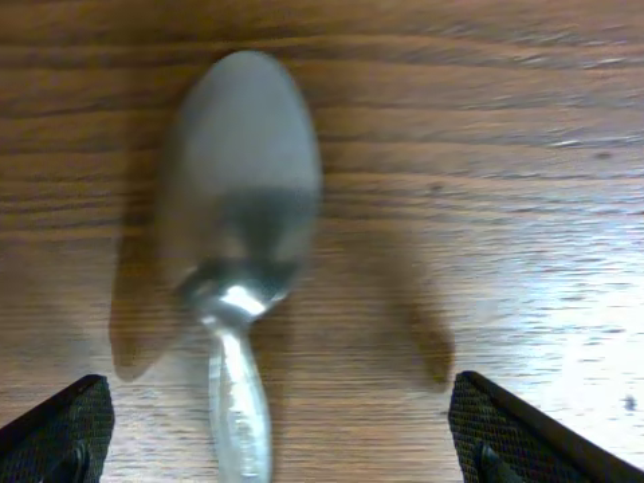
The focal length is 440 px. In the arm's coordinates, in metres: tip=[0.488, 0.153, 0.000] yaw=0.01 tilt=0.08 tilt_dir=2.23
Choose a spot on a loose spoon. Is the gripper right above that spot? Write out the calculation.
Loose spoon: pixel (243, 230)
Spot straight below the gripper: (281, 378)
Error right in the picture ≈ -0.007 m
Error up in the picture ≈ 0.041 m
Picture right, in the arm's axes = (cos(yaw), sin(yaw)) = (cos(0.01), sin(0.01)) = (1.000, 0.010)
Picture up, in the arm's axes = (-sin(yaw), cos(yaw)) = (-0.010, 1.000)
Move = error right * picture right + error up * picture up = -0.007 * (1.000, 0.010) + 0.041 * (-0.010, 1.000) = (-0.007, 0.041) m
New position = tip + move = (0.488, 0.153) + (-0.007, 0.041) = (0.481, 0.194) m
Length of the move = sqrt((-0.007)^2 + 0.041^2) = 0.042 m
Lined up (within 0.02 m)? 0.042 >= 0.02, so no
